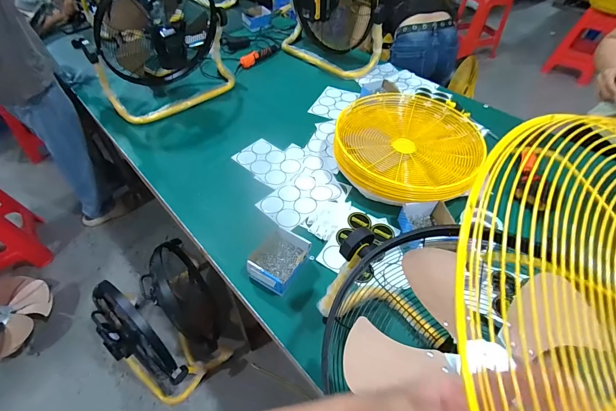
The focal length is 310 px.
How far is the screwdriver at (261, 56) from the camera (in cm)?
147.6
